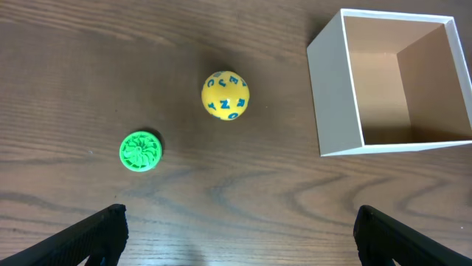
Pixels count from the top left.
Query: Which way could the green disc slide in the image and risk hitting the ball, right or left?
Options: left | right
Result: right
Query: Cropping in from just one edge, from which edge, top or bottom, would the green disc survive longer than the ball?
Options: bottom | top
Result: top
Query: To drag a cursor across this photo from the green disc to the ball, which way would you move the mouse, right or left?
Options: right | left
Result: right
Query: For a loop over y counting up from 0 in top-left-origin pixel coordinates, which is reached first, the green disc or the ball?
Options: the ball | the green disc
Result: the ball
